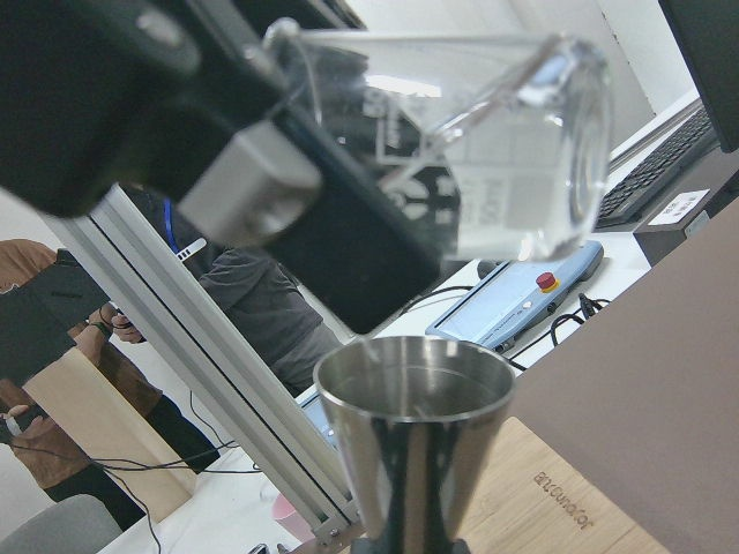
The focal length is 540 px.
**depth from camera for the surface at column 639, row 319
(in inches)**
21.3 inches.

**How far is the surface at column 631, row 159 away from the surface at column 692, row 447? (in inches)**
40.4 inches.

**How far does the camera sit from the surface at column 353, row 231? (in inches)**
3.8 inches.

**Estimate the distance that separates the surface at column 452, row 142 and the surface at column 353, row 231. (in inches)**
1.2 inches.

